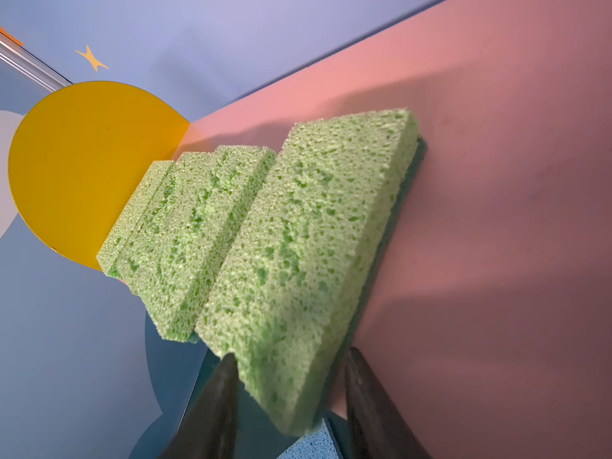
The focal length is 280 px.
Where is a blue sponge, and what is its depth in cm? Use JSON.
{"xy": [312, 456], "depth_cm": 46.9}
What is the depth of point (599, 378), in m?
0.068
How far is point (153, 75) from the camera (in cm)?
45.9
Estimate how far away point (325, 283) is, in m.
0.104
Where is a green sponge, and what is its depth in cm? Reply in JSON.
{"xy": [285, 294], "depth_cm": 11.3}
